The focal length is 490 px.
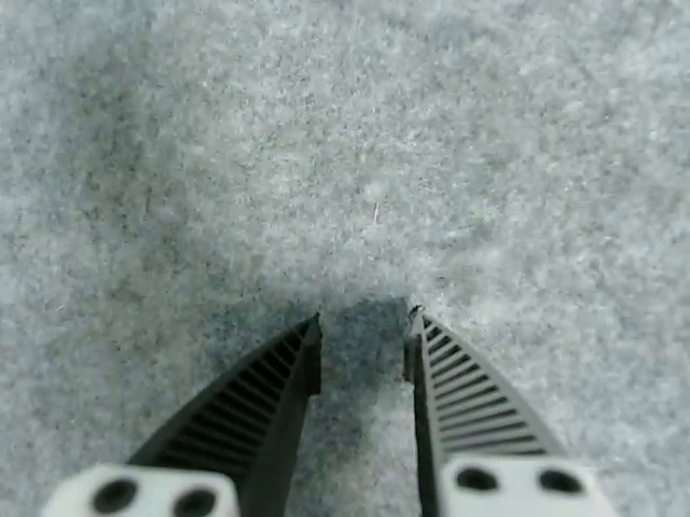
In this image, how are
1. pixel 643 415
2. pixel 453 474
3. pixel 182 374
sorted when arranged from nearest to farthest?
pixel 453 474
pixel 643 415
pixel 182 374

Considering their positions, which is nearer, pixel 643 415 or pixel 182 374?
pixel 643 415

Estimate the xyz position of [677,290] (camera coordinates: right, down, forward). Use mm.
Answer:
(95, 9, 140)

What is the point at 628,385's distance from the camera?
0.463 ft

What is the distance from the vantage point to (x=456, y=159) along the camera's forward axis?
0.499 ft

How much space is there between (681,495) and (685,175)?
0.092m

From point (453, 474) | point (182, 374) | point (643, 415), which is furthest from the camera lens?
point (182, 374)

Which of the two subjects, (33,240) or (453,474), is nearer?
(453,474)

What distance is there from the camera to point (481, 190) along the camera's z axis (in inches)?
5.93

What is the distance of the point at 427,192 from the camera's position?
0.502 ft

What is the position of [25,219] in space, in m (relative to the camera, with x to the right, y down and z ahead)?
(-0.114, -0.014, 0.175)

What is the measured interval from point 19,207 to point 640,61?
0.689 ft

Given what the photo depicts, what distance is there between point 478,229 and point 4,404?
17.4cm

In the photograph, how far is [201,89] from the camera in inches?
6.56

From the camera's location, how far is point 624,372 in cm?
14.1

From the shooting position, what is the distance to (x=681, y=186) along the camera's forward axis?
0.462ft

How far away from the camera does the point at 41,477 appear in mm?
170

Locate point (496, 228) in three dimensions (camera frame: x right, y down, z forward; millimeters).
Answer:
(46, -9, 149)

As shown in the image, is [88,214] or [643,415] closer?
[643,415]

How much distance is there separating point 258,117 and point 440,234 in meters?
0.072

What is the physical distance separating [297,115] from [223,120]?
0.084 feet

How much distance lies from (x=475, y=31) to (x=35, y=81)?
0.155 m

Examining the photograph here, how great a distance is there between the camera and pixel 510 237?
0.487ft
